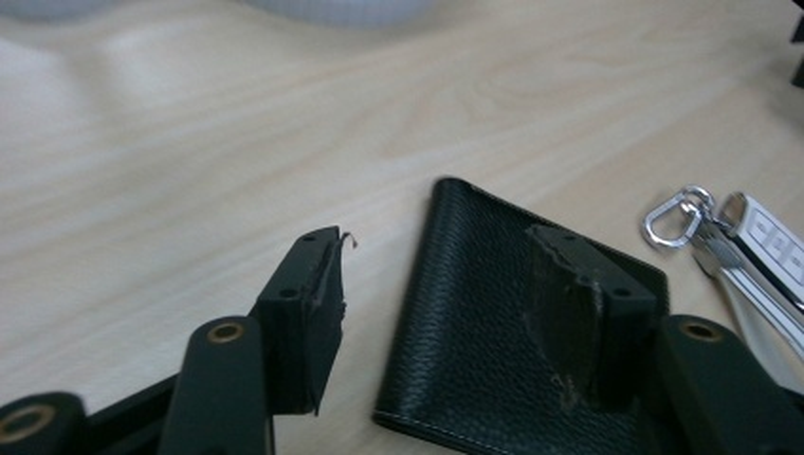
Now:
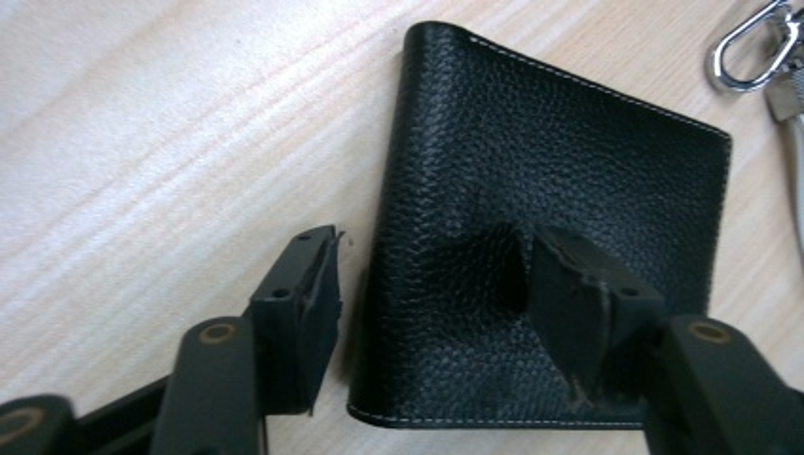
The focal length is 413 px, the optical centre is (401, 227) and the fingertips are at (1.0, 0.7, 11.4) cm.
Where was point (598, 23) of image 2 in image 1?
[558, 198]
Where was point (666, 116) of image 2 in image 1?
[620, 256]
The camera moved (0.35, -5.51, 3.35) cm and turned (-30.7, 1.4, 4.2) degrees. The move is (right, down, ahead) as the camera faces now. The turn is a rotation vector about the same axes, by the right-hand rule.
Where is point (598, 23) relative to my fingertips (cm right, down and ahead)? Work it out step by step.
Same point in image 1: (558, 198)
Lens distortion: small
Without the rotation = (558, 198) rotated by (30.7, -1.4, -4.2) degrees = (567, -72)
Parallax in y = -72 - 23 = -95 px
Pixels from centre = -72 - 227 = -299 px
Depth = (focal length · move down - pixels from centre · move ahead) / parallax = (413 · (-5.51) - (-299) · 3.35) / (-95) = (-2275.63 - (-1001.65)) / (-95) = -1273.98 / (-95) = 13.4 cm
Right of the camera = (x - centre x) · depth / focal length = (598 - 401) · 13.4 / 413 = 6.4 cm
Down from the camera = (y - centre y) · depth / focal length = (23 - 227) · 13.4 / 413 = -6.6 cm
From the fingertips = (right, down, depth) - fingertips = (6.4, -6.6, 13.4) - (1.0, 0.7, 11.4) = (5.4, -7.3, 2.0) cm
If I closed now, would that point be between the fingertips? no
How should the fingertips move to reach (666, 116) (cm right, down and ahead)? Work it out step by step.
Same point in image 1: (620, 256)
Lens distortion: small
Without the rotation = (620, 256) rotated by (30.7, -1.4, -4.2) degrees = (627, 2)
Parallax in y = 2 - 116 = -114 px
Pixels from centre = 2 - 227 = -225 px
Depth = (focal length · move down - pixels from centre · move ahead) / parallax = (413 · (-5.51) - (-225) · 3.35) / (-114) = (-2275.63 - (-753.75)) / (-114) = -1521.88 / (-114) = 13.3 cm
Right of the camera = (x - centre x) · depth / focal length = (666 - 401) · 13.3 / 413 = 8.5 cm
Down from the camera = (y - centre y) · depth / focal length = (116 - 227) · 13.3 / 413 = -3.6 cm
From the fingertips = (right, down, depth) - fingertips = (8.5, -3.6, 13.3) - (1.0, 0.7, 11.4) = (7.5, -4.3, 1.9) cm
If I closed now, would that point be between the fingertips? no
